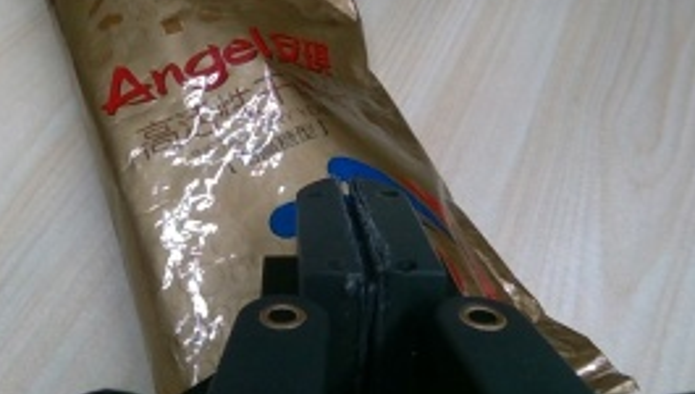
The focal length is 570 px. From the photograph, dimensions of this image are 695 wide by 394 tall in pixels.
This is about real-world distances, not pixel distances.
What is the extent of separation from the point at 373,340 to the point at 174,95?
0.084 metres

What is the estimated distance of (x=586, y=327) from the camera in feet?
0.501

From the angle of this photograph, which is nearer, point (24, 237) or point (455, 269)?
point (455, 269)

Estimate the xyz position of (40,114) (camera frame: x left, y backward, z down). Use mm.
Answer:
(88, -156, -24)

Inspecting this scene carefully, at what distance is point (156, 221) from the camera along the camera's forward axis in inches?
4.85

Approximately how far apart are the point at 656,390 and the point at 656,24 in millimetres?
133

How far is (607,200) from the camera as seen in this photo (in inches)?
6.84

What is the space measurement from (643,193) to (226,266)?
5.05 inches

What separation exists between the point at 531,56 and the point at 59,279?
0.161 meters

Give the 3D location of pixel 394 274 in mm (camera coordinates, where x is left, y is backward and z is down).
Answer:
(-6, -77, 10)

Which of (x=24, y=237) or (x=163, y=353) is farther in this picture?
(x=24, y=237)

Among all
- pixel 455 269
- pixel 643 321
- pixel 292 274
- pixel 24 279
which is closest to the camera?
pixel 292 274

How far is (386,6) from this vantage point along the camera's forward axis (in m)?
0.198

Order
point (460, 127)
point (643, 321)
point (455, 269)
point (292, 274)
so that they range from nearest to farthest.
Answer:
point (292, 274), point (455, 269), point (643, 321), point (460, 127)

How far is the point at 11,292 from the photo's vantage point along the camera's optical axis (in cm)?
13.1

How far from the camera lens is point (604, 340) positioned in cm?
15.2

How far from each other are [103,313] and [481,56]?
141mm

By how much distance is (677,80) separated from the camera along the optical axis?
0.665ft

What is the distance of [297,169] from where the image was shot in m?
0.122

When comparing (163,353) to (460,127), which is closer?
(163,353)

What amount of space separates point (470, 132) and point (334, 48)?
5.1 cm

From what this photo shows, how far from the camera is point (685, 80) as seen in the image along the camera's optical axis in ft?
0.667

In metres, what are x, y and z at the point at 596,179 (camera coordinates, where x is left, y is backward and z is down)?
(-0.074, -0.176, -0.005)
